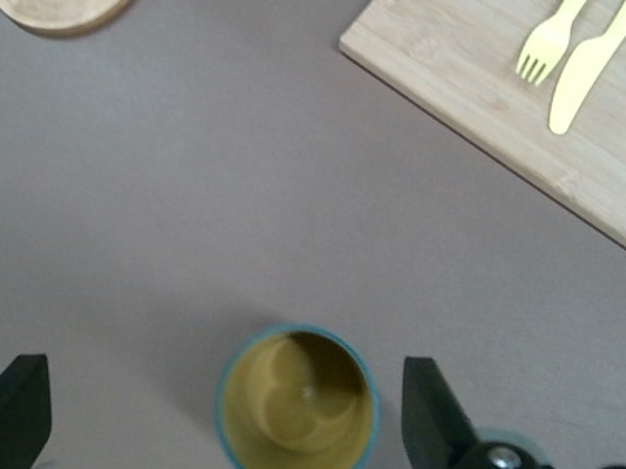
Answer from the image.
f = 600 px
<question>Left or right: where is the cup seen at (x=298, y=409) relative to the jaws?
a: right
b: left</question>
<answer>a: right</answer>
<question>Along the line the hand is pointing, how far ahead of the fingertips does the cup seen at (x=298, y=409) lie?
a: 8.0 inches
b: 16.5 inches
c: 34.3 inches
d: 71.1 inches</question>
<answer>a: 8.0 inches</answer>
<question>How much up-down offset separates the cup seen at (x=298, y=409) from the TCP's approach line in the tool frame?
a: up: 4.3 inches
b: down: 4.3 inches</question>
<answer>b: down: 4.3 inches</answer>
